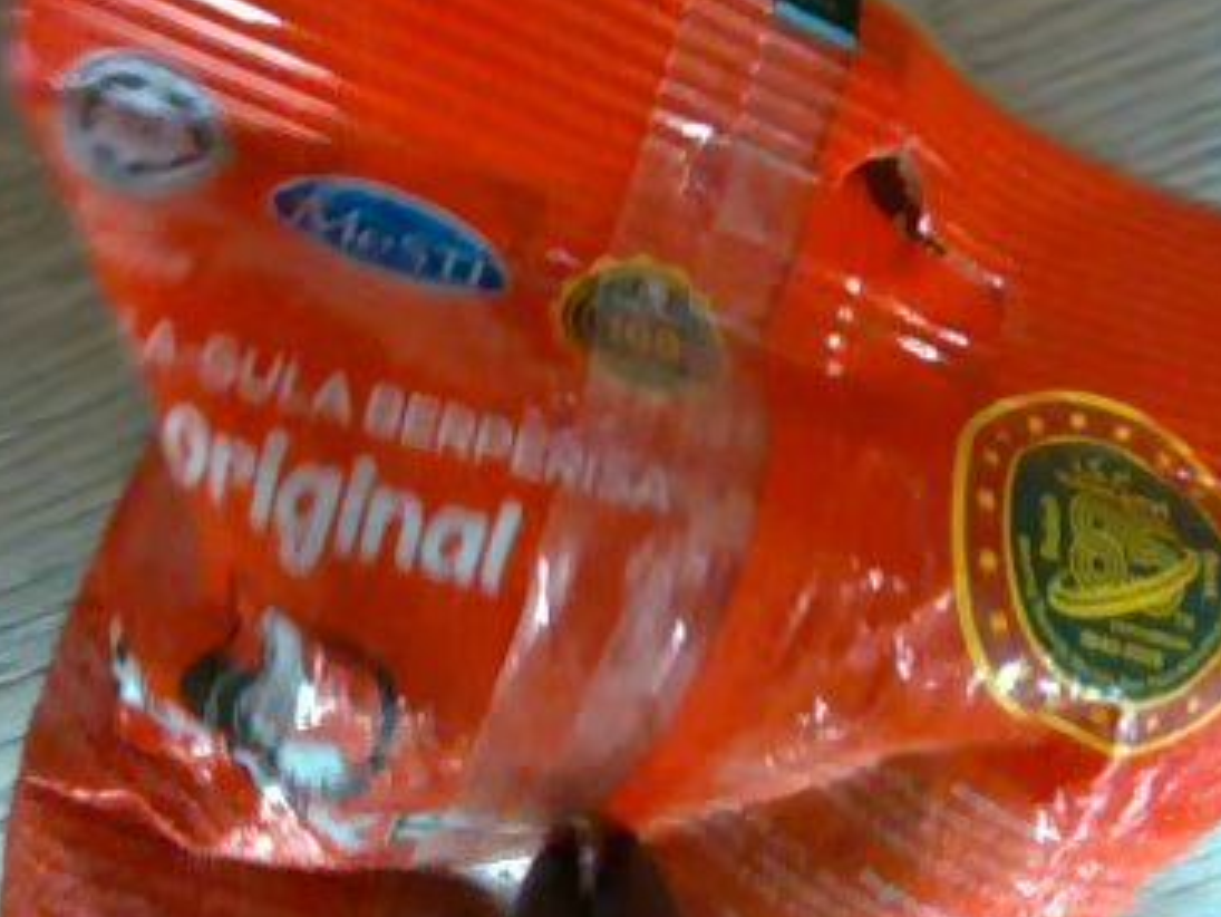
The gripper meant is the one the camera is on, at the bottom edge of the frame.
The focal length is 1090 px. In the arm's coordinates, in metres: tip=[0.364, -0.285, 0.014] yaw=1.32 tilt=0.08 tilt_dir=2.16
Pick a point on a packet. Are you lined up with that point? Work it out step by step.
Packet: pixel (871, 483)
Where the gripper would land: (582, 747)
Gap right in the image ≈ 0.023 m
Gap up in the image ≈ 0.036 m
Image right, in the arm's axes = (cos(yaw), sin(yaw)) = (cos(1.32), sin(1.32)) = (0.248, 0.969)
Image up, in the arm's axes = (-sin(yaw), cos(yaw)) = (-0.969, 0.248)
Move = gap right · image right + gap up · image up = 0.023 · (0.248, 0.969) + 0.036 · (-0.969, 0.248) = (-0.029, 0.031) m
Goal = tip + move = (0.364, -0.285) + (-0.029, 0.031) = (0.335, -0.254) m
Length of the move = √((-0.029)² + 0.031²) = 0.042 m
Lined up (within 0.02 m)? 0.042 ≥ 0.02, so no
